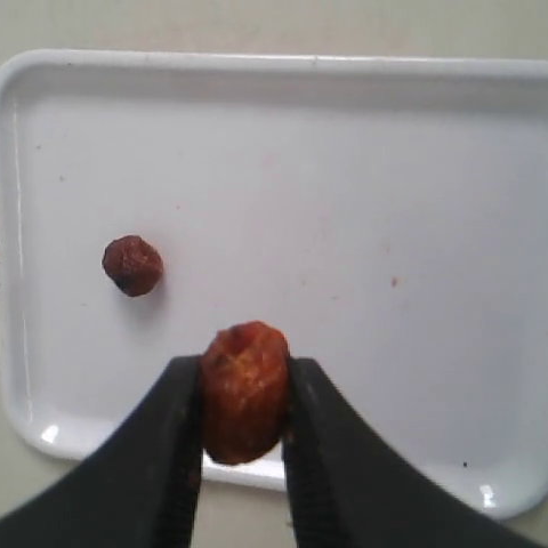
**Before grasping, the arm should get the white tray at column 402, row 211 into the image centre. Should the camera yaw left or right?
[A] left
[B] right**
B

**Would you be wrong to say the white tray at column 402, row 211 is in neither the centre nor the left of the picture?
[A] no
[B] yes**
A

